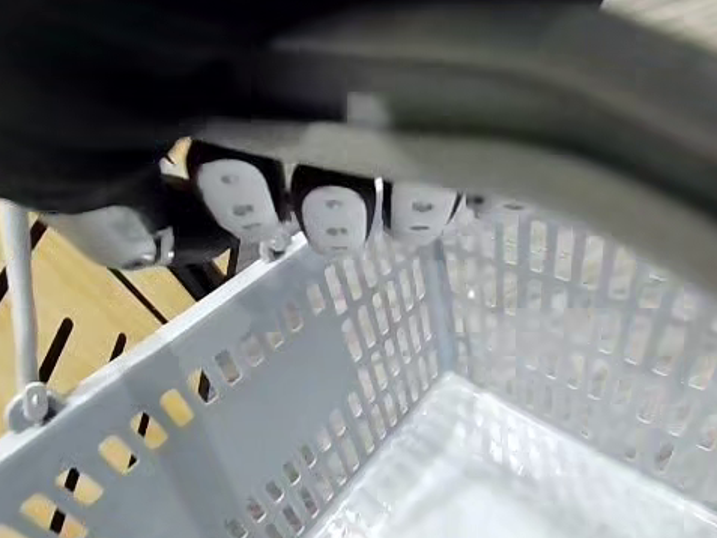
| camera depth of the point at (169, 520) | 8 in. |
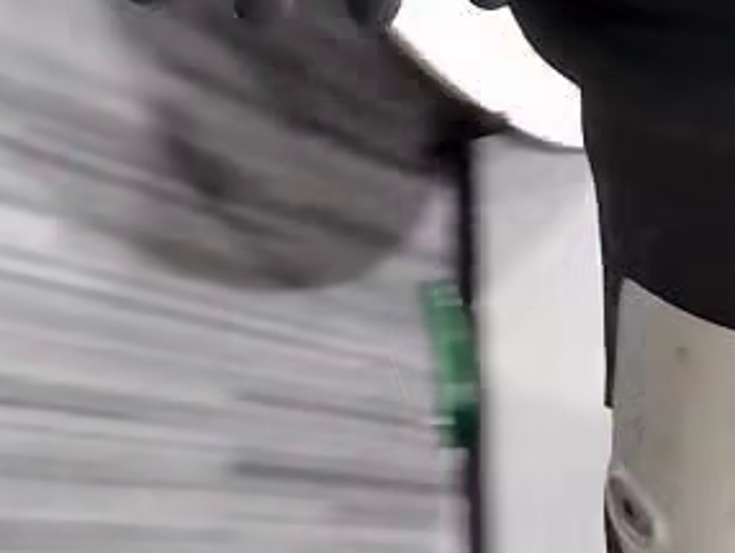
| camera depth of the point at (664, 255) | 3 in. |
